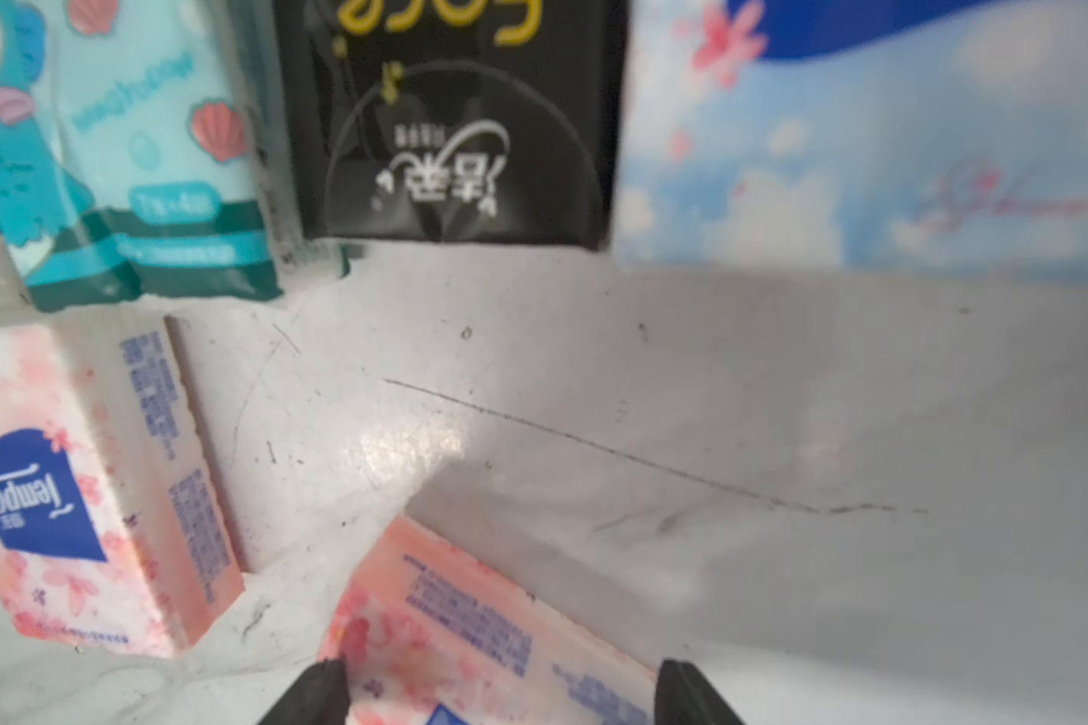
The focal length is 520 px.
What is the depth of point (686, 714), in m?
0.088
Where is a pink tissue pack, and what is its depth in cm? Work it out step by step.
Pixel: (47, 402)
Endpoints: (18, 313), (121, 651)
Apparent span = √((121 - 18)² + (651 - 313)²) = 353 px
Real span ≈ 7.2 cm
Distance = focal length · real span / apparent span = 520 · 7.2 / 353 = 10.6 cm
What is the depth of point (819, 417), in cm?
8.5
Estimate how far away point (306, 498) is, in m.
0.124
